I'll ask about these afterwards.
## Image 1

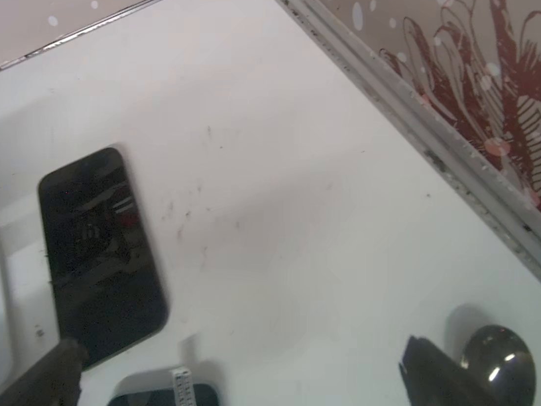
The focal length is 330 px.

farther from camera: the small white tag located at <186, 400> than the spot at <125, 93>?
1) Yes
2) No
2
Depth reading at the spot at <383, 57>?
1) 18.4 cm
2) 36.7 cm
2
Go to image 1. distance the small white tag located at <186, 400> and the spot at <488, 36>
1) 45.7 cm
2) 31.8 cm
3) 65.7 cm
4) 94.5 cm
2
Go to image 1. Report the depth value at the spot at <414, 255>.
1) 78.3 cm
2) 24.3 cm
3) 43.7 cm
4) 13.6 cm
2
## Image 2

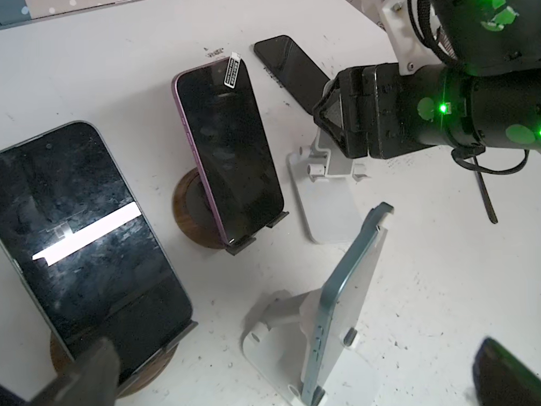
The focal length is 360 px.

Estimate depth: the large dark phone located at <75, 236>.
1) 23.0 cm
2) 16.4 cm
1
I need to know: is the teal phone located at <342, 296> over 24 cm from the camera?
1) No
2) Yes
1
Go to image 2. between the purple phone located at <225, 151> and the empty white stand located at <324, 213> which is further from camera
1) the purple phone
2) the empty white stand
2
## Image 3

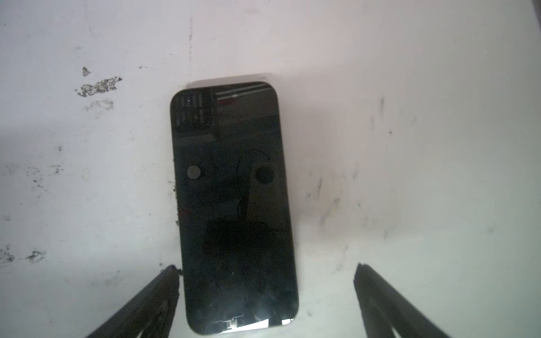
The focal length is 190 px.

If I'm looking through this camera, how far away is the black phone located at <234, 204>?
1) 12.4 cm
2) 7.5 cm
1
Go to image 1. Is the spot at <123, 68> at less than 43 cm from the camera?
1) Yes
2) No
1
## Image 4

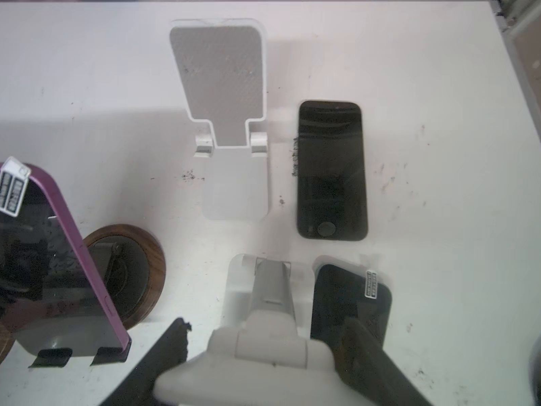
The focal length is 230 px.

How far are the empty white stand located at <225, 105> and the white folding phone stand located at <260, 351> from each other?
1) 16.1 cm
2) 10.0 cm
1
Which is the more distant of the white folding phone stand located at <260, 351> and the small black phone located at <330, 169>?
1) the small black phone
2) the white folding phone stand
1
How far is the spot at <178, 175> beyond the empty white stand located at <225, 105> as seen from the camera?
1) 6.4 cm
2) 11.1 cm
1
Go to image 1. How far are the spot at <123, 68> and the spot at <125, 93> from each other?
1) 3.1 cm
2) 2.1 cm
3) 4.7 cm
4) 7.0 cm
1
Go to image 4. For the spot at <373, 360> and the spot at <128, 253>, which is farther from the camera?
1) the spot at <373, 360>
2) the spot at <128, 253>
2
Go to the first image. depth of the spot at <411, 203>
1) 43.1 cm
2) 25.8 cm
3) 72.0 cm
2
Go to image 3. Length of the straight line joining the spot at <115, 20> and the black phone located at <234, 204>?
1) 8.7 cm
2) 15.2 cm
2
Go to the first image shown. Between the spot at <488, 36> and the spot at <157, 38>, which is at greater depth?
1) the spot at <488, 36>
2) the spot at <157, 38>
2
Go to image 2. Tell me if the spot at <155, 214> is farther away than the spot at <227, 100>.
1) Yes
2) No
1
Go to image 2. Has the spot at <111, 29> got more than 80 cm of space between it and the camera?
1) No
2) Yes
1
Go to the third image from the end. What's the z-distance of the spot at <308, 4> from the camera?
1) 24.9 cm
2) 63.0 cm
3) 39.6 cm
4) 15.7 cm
2
